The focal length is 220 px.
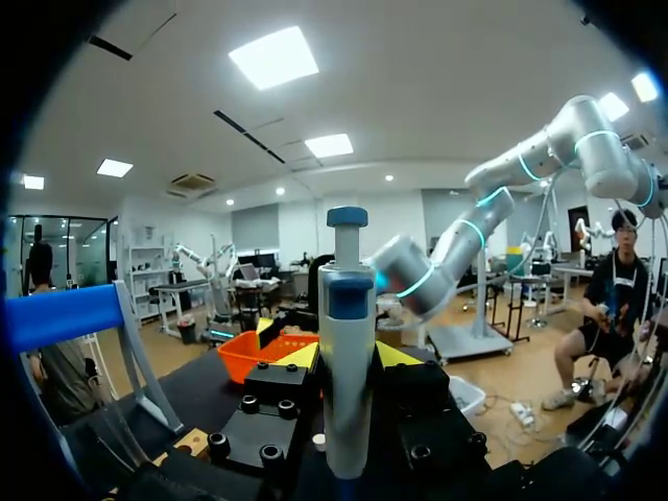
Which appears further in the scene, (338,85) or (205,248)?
(205,248)

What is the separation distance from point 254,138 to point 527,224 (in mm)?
6395

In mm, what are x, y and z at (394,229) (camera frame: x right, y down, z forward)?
(1162, -752, 5096)

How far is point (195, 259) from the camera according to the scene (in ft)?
7.80

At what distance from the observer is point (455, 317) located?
9.765 feet

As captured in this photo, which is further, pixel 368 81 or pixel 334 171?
pixel 334 171

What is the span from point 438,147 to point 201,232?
5.61 metres

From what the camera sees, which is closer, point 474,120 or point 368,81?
point 368,81

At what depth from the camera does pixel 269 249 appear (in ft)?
18.50

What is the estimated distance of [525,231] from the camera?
14.380 ft

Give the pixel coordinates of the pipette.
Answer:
[348,354]

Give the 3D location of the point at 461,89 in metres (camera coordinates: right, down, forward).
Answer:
(1.187, -1.742, 1.496)

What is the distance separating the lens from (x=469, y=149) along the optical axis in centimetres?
286.6

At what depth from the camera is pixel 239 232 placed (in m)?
5.76

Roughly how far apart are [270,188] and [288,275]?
80.85 inches

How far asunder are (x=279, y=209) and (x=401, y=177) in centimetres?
321.6

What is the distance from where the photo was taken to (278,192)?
183.20 inches

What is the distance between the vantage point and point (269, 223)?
18.475ft
